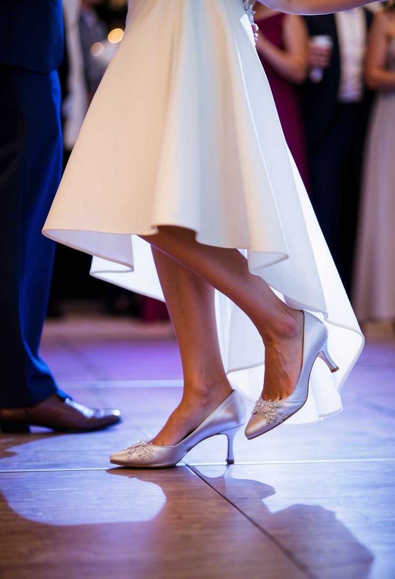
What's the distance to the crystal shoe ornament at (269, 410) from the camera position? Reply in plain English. Its depth is about 1.81 m.
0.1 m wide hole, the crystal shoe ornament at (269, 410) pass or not Yes.
